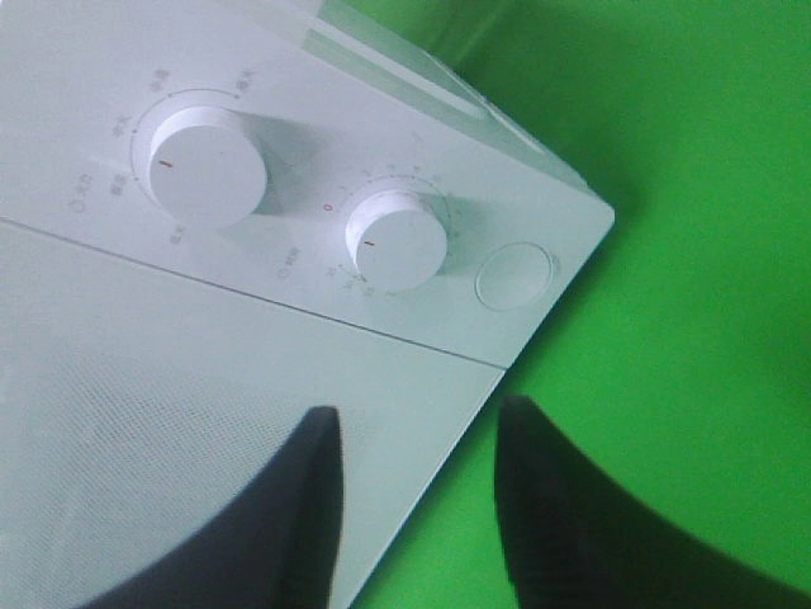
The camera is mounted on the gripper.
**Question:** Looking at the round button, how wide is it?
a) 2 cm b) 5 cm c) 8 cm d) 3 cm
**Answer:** d

